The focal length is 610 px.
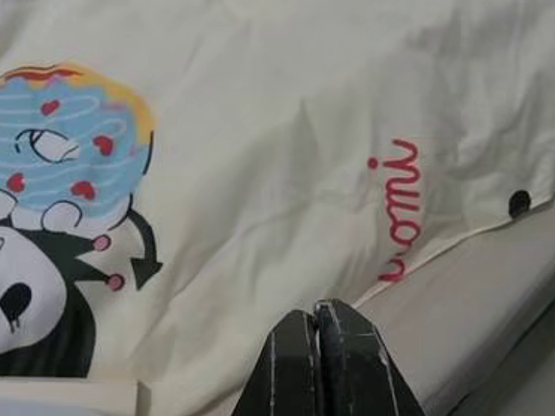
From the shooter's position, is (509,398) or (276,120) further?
(509,398)

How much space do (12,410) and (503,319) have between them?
306 mm

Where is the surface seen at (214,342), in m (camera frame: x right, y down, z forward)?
(-0.037, 0.080, 0.361)

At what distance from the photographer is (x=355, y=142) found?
0.391 meters

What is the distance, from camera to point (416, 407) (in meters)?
0.077

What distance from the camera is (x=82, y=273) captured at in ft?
1.183

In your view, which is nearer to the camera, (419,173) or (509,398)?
(419,173)

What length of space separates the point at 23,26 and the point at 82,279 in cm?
20.6

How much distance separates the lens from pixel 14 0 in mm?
464

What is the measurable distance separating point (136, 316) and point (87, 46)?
20.0 centimetres

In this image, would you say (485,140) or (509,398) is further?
(509,398)

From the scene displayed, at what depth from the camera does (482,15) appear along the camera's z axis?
1.369 feet

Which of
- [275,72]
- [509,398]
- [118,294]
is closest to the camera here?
[118,294]

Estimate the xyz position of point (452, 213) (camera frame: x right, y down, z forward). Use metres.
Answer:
(0.118, 0.005, 0.415)

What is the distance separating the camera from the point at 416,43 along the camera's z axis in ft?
1.334

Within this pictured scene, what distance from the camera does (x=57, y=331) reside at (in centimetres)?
35.6

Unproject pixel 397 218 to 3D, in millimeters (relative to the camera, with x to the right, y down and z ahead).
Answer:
(77, 7, 393)

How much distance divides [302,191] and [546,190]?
0.182 metres

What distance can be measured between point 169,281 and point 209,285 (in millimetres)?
24

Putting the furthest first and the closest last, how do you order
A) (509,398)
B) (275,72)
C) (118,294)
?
1. (509,398)
2. (275,72)
3. (118,294)

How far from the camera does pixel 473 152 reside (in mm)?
412

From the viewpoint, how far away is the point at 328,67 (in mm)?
406

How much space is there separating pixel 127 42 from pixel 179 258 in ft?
0.559
